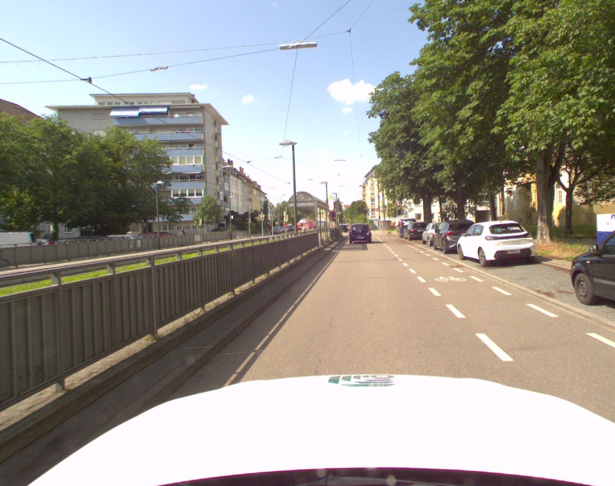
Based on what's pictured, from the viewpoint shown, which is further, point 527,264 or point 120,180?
point 120,180

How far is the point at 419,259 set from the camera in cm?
1627

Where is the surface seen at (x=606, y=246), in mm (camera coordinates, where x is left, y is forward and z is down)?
(-4777, 5945, 61)

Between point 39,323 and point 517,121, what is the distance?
32.2 ft

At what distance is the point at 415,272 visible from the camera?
12325 mm

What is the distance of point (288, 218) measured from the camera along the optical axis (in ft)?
228

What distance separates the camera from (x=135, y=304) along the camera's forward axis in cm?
453

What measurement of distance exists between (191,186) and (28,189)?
37.7 m

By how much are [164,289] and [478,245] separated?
10.8 meters

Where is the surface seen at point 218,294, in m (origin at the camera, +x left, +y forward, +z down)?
(1.43, 6.99, 0.83)

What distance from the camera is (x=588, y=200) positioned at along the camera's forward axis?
29590mm

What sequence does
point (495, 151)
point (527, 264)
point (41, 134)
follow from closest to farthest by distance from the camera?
point (527, 264) < point (495, 151) < point (41, 134)

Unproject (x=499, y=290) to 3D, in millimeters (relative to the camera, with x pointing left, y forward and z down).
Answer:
(-4258, 8543, 1045)

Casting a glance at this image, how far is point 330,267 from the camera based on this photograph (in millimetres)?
14467

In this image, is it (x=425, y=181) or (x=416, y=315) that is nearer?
(x=416, y=315)

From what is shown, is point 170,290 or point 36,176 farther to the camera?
point 36,176

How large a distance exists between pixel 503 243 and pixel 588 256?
613cm

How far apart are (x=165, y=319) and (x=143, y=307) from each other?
1.78 feet

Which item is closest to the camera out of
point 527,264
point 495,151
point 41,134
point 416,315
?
point 416,315

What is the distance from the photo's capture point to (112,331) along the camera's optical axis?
4125 mm

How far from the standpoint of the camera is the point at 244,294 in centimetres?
787

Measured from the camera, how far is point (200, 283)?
6257 millimetres

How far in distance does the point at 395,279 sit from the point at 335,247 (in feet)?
50.0
